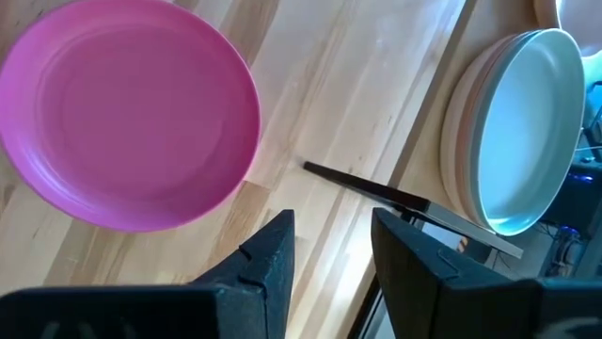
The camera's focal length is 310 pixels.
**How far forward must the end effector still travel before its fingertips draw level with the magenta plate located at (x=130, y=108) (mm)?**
174 mm.

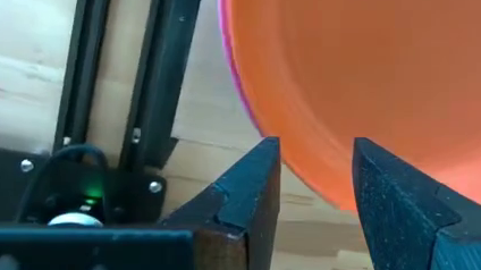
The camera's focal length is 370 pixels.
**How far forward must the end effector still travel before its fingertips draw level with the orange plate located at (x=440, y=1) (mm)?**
85 mm.

